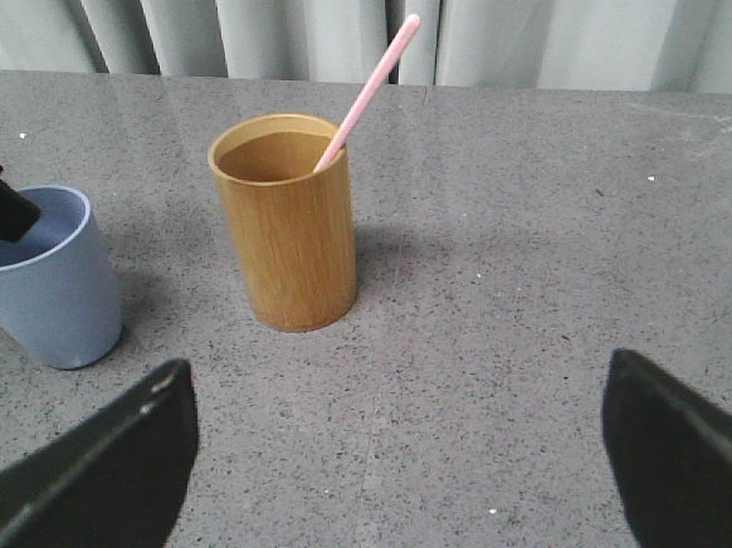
Operator: Is the bamboo cup at column 289, row 214 right of the gripper or left of it?
1: right
2: left
Robot: 2
Operator: What lateral offset separates the blue cup at column 59, row 297 from the gripper's fingertips?
1: right: 8 in
2: left: 8 in
Robot: 2
Operator: Distance the end effector must still advance to draw even with the bamboo cup at column 289, row 214?
1: 3 in
2: 6 in
3: 2 in
4: 9 in
Robot: 4
Operator: how far ahead of the gripper tips is the blue cup at column 59, row 297 along its axis
1: 28 in
2: 9 in
3: 13 in
4: 19 in
Robot: 2
